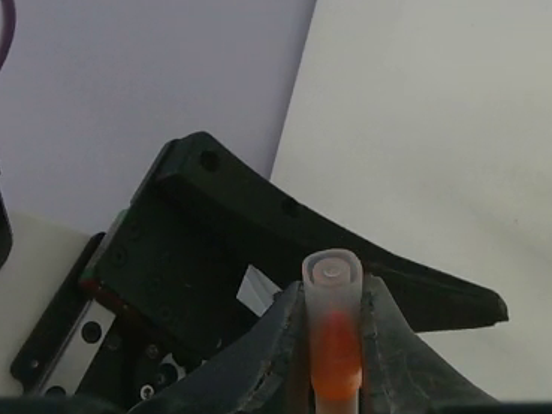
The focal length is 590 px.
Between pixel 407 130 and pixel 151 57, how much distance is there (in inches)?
14.12

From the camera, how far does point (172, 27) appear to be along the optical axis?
0.727m

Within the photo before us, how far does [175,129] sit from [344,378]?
668 millimetres

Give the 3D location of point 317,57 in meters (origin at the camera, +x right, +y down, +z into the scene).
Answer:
(0.052, -0.180, 0.715)

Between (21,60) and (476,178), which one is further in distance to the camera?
(21,60)

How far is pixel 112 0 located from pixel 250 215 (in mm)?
577

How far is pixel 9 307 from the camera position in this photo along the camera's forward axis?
18.0 centimetres

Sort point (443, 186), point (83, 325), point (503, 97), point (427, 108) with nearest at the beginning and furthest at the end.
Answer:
point (83, 325), point (503, 97), point (443, 186), point (427, 108)

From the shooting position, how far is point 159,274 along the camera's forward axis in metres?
0.197

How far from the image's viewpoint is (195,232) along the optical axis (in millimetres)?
210

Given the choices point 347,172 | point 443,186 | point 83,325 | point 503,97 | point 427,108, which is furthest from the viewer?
point 347,172

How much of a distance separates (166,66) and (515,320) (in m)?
0.531

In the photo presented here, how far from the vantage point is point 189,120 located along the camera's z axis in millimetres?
778

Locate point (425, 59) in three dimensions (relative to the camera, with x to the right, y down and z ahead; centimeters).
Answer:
(13.1, -13.0, 50.5)

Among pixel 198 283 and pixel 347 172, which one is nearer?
pixel 198 283

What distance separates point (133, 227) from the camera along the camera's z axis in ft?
0.640

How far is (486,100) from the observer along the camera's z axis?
425 millimetres

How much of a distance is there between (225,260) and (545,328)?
234mm

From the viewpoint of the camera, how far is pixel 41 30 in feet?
2.257

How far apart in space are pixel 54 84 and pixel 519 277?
22.28 inches

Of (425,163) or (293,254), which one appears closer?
(293,254)

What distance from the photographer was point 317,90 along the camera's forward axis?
2.304 ft

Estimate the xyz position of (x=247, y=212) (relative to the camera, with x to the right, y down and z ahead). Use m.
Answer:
(-0.009, 0.002, 0.199)
